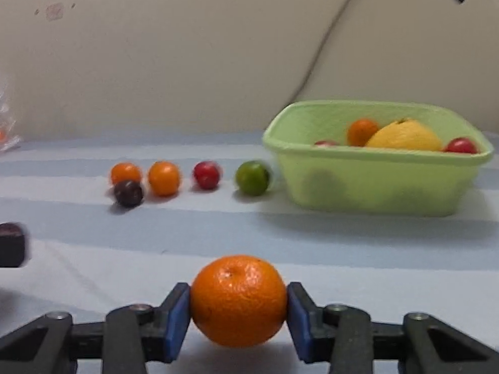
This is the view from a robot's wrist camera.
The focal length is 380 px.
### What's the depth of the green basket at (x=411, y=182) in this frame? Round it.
24 centimetres

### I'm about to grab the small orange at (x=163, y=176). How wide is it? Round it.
3 centimetres

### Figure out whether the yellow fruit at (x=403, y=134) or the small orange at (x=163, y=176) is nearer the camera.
The yellow fruit

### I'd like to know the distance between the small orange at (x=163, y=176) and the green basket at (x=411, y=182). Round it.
20 centimetres

